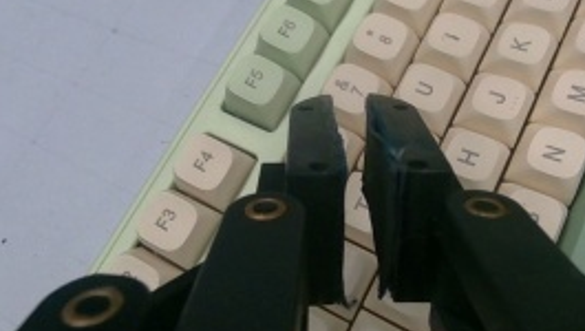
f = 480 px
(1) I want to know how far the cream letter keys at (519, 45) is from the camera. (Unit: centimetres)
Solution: 13.1 cm.
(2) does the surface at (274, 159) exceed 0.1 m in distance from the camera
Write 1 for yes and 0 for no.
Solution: 1
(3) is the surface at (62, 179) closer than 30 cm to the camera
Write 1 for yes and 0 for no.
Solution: 1
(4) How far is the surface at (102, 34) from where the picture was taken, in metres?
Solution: 0.223 m.
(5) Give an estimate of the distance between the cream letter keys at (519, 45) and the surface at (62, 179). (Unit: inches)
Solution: 6.8 in.
